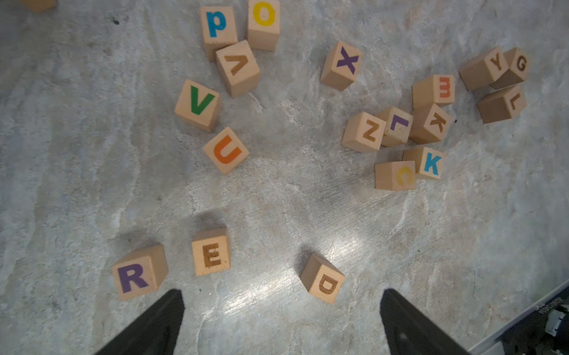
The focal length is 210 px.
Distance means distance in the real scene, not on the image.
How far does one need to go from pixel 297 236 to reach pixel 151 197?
152 millimetres

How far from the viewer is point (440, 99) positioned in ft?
0.770

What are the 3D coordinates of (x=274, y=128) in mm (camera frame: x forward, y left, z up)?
(222, 11, 49)

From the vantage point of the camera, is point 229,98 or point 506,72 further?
point 506,72

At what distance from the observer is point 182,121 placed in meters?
0.201

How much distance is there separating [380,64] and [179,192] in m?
0.264

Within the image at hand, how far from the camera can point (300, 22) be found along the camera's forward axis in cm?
22.7

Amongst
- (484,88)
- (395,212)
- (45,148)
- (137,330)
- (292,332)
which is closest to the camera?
(137,330)

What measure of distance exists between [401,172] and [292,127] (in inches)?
4.97

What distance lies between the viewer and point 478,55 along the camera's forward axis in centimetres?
27.2

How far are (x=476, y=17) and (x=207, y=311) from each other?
0.477 meters

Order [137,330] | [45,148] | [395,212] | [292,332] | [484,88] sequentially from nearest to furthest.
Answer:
[137,330]
[45,148]
[292,332]
[395,212]
[484,88]

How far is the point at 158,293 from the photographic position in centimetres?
19.9

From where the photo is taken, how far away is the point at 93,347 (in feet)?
0.614

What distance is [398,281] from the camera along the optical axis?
261mm

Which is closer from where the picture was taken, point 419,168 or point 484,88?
point 419,168

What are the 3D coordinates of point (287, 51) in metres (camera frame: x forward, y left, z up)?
(0.224, -0.003, 0.127)

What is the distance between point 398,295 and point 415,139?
22.5cm

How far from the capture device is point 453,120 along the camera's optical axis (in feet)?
0.909

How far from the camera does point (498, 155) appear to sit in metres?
0.296

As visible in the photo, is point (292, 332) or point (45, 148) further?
point (292, 332)

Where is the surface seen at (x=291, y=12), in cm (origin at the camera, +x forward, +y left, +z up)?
(22.5, -0.7, 16.7)

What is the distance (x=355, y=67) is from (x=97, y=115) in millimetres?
246
